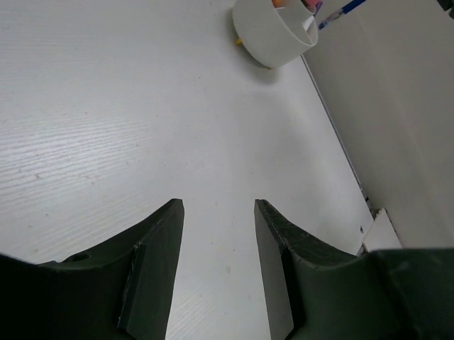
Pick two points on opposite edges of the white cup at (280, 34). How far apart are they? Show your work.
Actual span ≈ 15.0 cm
Endpoints: (237, 34), (318, 34)
Span in pixels = 318 − 237 = 81 px
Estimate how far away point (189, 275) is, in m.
0.305
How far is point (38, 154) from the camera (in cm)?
23.9
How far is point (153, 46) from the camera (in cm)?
36.3
